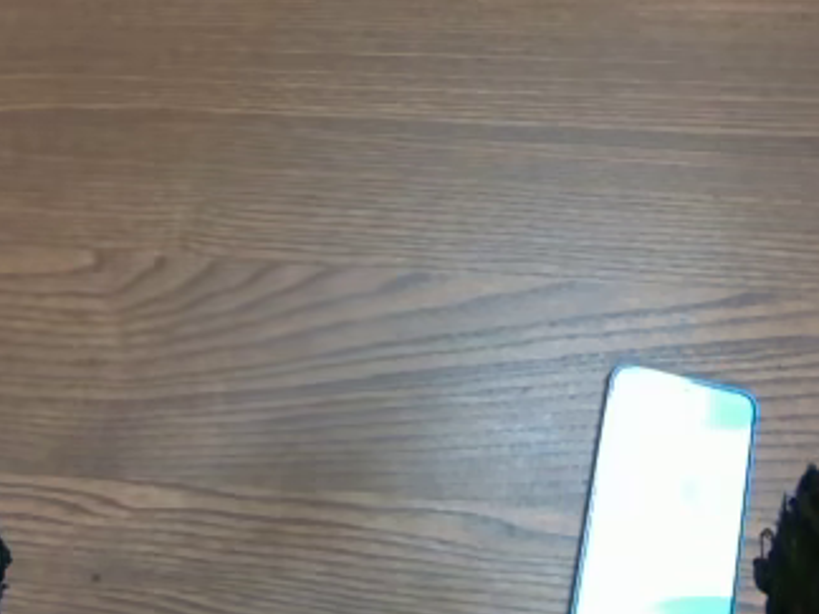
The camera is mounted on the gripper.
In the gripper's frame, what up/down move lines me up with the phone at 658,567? 24.5 cm down.
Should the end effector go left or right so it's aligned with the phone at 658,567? Right.
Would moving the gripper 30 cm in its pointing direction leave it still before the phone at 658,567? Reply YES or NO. NO.
